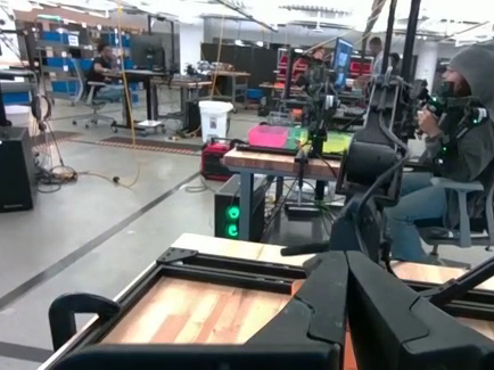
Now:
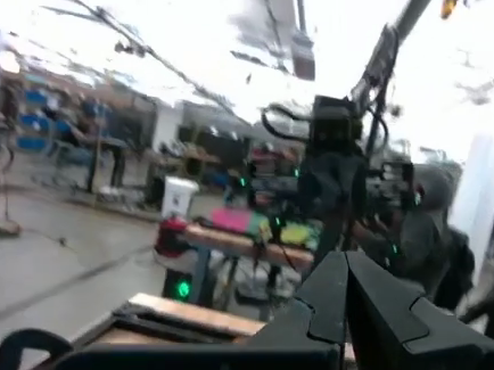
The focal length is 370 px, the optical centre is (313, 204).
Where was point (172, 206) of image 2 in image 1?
[210, 130]
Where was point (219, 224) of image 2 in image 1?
[257, 146]
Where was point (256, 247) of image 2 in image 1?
[298, 163]
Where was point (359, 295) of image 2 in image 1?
on the gripper
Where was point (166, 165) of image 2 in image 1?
[197, 87]
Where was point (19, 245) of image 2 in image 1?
[79, 188]
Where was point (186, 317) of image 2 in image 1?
[232, 255]
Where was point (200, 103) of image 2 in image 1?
[218, 12]
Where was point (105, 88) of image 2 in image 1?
[118, 13]
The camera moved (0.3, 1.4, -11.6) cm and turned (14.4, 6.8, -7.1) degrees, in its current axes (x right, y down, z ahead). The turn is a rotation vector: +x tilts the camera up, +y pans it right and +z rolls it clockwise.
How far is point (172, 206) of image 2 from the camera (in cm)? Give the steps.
Same point in image 1: (210, 130)
Lens distortion: small
Without the rotation = (210, 130) rotated by (-14.4, -6.8, 7.1) degrees = (168, 208)
Parallax in x = 168 - 172 = -4 px, too small to triangulate
Estimated depth: about 498.3 cm
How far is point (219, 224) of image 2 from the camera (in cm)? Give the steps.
Same point in image 1: (257, 146)
Lens distortion: small
Without the rotation = (257, 146) rotated by (-14.4, -6.8, 7.1) degrees = (214, 230)
Parallax in y = 230 - 224 = 6 px, too small to triangulate
Estimated depth: about 198.2 cm
